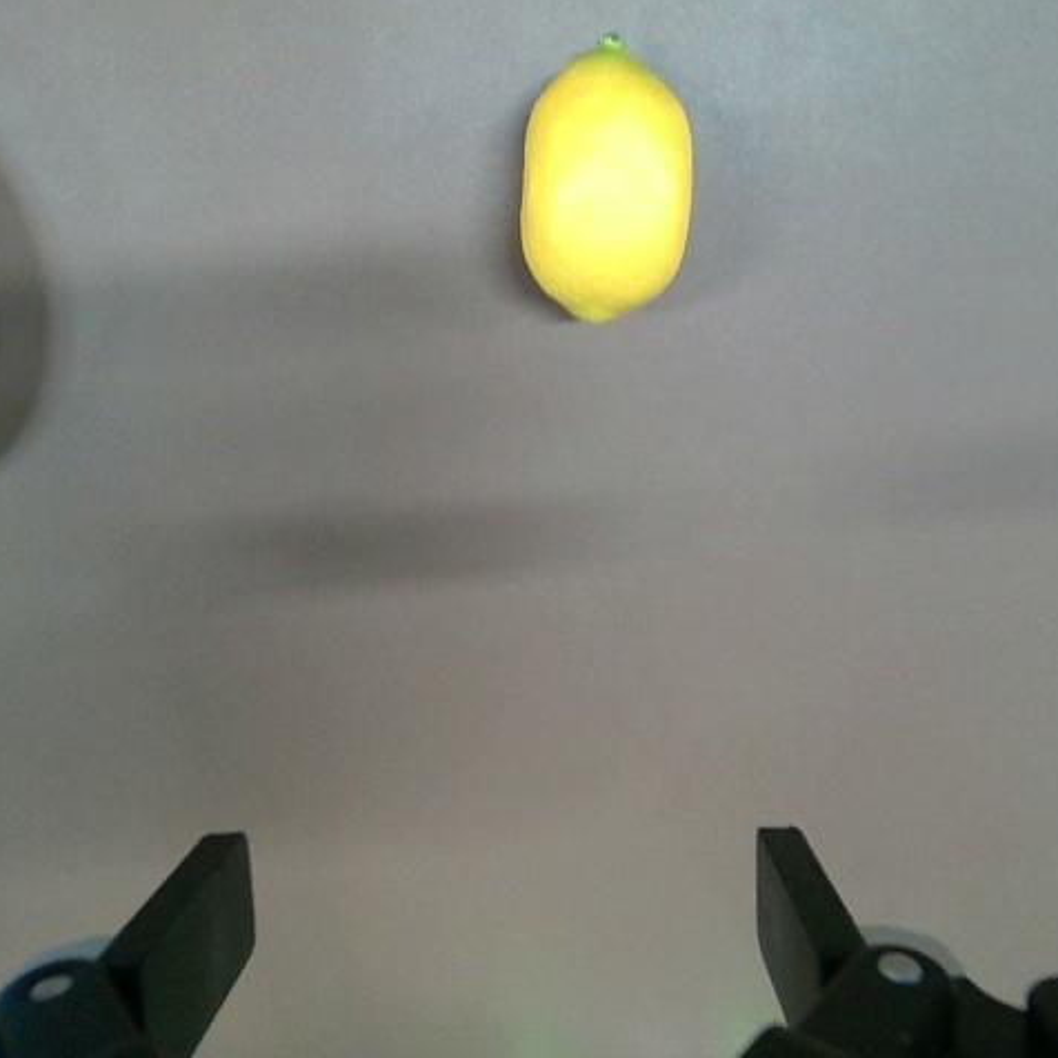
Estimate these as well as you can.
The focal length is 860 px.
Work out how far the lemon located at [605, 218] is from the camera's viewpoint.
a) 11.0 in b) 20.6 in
a
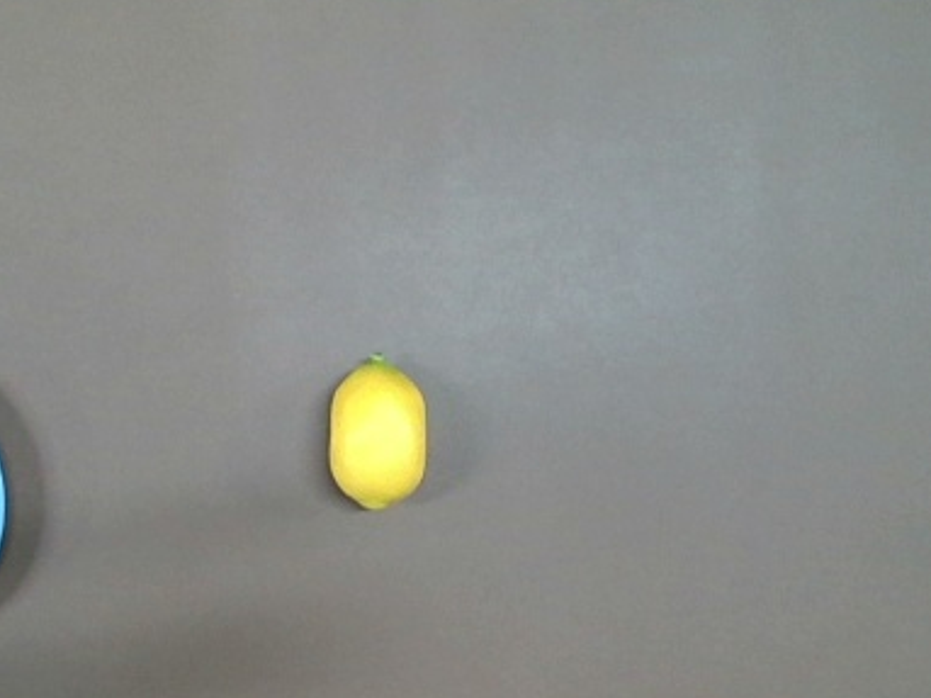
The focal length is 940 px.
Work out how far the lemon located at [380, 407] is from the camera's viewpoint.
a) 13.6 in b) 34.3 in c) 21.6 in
c
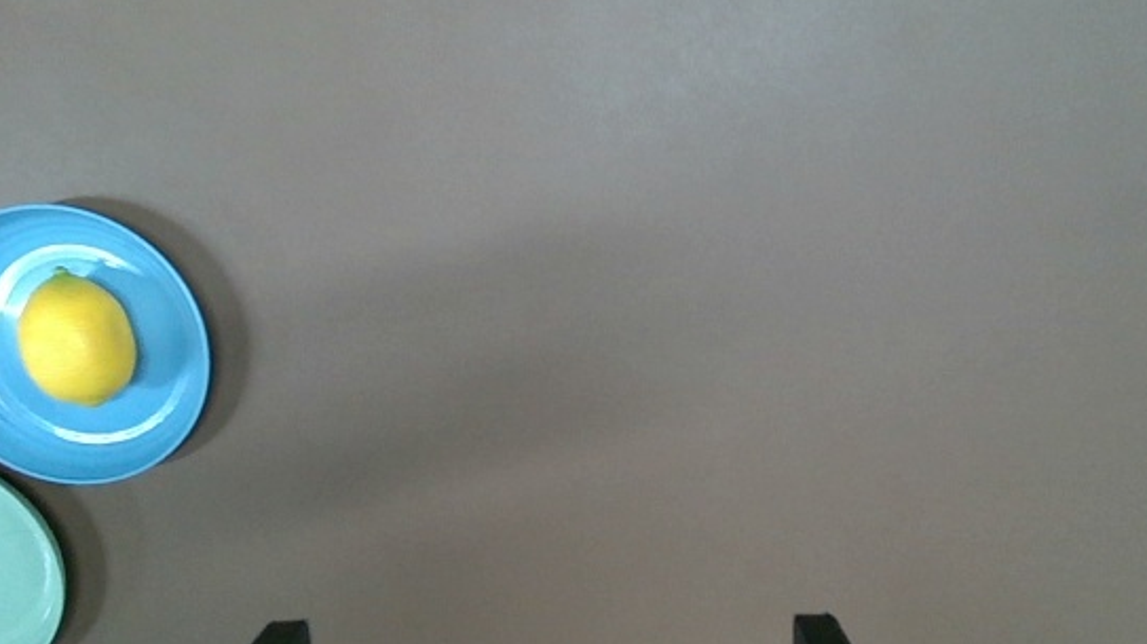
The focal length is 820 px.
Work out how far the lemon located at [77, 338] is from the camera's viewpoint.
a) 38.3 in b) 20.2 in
b
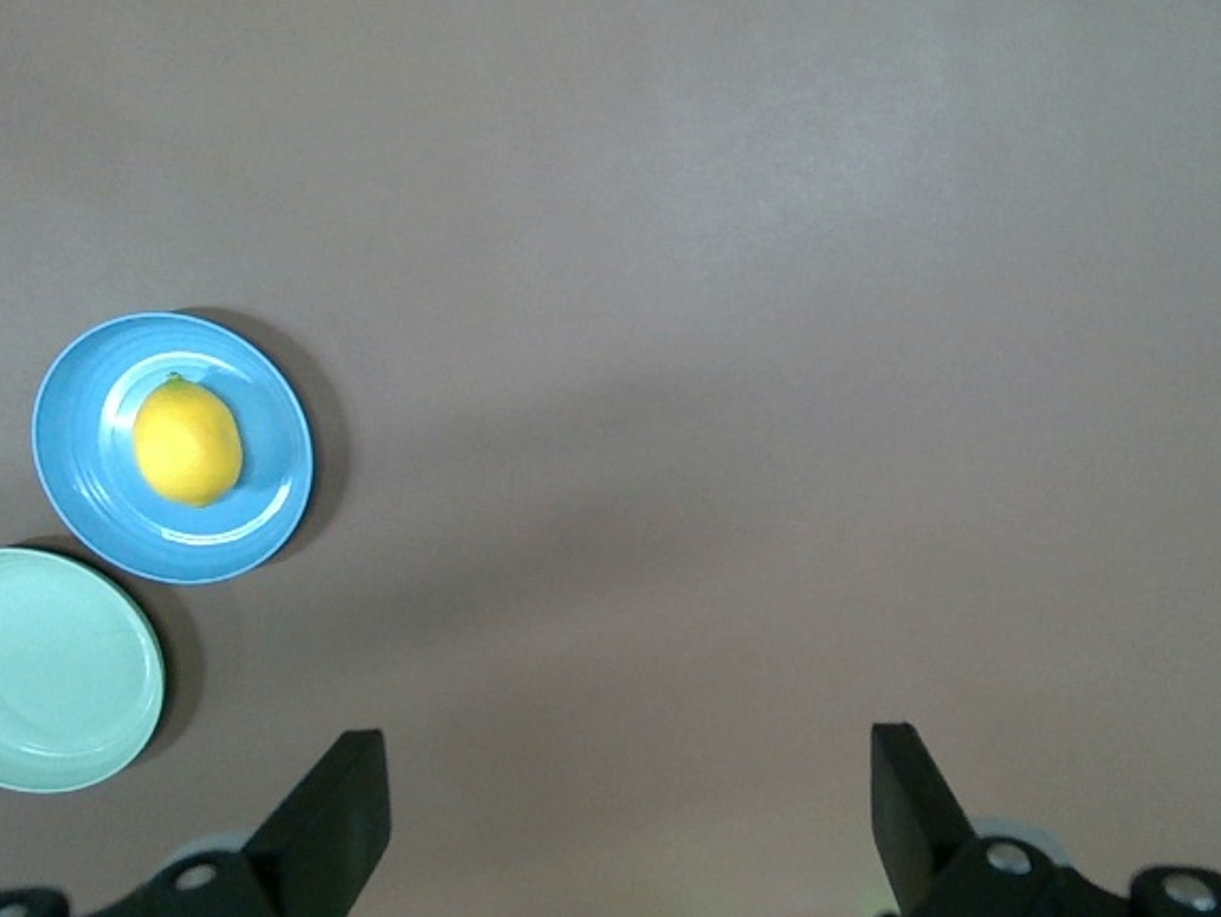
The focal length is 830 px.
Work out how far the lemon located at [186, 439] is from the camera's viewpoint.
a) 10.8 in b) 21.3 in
b
